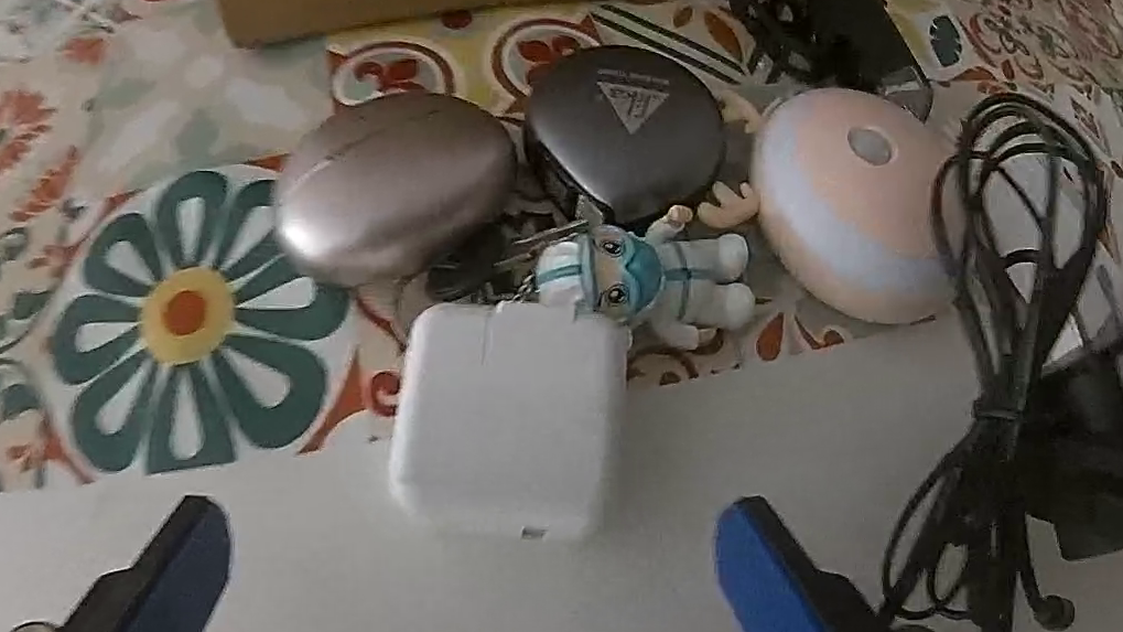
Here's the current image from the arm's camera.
Q: Before I pick it up, is the small white cube adapter at [506, 435] wider than 100 mm? Answer yes or no.
A: No.
